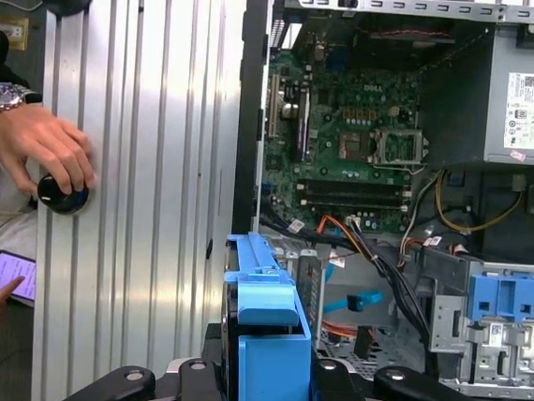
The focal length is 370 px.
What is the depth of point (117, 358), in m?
0.55
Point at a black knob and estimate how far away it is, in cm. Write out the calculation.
Pixel: (61, 196)
Edges: (38, 189), (84, 204)
Size in pixels = √((84 − 38)² + (204 − 189)²) = 48 px
True size ≈ 6.2 cm
Depth = focal length × true size ÷ size in pixels = 370 × 6.2 ÷ 48 = 47.8 cm
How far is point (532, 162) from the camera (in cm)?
38.2
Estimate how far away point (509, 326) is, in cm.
38.3
